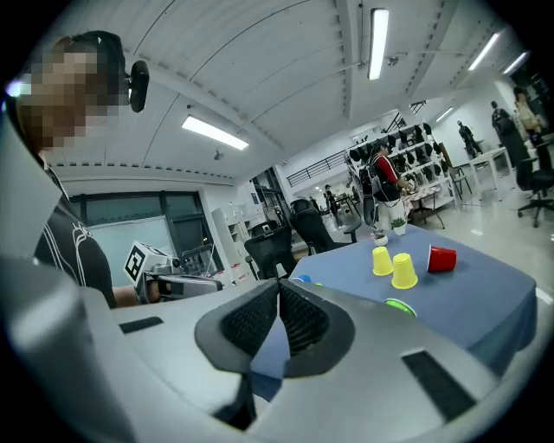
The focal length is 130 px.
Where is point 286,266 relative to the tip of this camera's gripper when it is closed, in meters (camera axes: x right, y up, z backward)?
(0.076, -0.519, -1.335)

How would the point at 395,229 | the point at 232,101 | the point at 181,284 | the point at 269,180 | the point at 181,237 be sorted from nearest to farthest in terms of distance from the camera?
the point at 181,284 → the point at 395,229 → the point at 232,101 → the point at 181,237 → the point at 269,180

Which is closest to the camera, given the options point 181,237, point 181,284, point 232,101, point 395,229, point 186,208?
point 181,284

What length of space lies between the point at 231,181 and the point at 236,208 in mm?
1270

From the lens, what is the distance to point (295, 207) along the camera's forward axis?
1.306 meters

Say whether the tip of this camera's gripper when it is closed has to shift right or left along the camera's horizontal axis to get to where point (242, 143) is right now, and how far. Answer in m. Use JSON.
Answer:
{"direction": "left", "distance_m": 0.652}

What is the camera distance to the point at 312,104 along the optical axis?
2.055 meters

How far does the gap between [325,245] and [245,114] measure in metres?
2.360

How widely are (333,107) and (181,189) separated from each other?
404.9 cm

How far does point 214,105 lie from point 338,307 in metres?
2.152

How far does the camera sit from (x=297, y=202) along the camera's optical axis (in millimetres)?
1290

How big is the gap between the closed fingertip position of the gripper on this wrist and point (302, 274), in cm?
56.8

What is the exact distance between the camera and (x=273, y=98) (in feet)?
5.554

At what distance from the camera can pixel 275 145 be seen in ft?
9.594

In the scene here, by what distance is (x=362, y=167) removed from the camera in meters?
2.175

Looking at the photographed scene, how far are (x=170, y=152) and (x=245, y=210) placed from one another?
2305 mm

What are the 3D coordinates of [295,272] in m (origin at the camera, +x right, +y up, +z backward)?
(0.083, -0.299, -0.664)

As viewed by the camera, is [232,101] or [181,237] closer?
[232,101]

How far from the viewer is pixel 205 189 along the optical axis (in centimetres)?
314.2

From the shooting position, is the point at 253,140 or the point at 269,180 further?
the point at 269,180

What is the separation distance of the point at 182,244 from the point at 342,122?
4.805 m

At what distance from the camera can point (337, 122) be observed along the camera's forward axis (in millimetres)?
2708

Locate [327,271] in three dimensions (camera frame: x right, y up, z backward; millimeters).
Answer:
(212, -243, -541)

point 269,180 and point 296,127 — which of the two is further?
point 269,180

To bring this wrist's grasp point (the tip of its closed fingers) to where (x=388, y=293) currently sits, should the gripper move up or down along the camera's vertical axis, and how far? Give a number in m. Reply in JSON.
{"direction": "down", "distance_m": 0.153}

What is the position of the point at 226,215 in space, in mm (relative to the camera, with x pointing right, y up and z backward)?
(-1270, 50, -2957)

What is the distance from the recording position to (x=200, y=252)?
2.812m
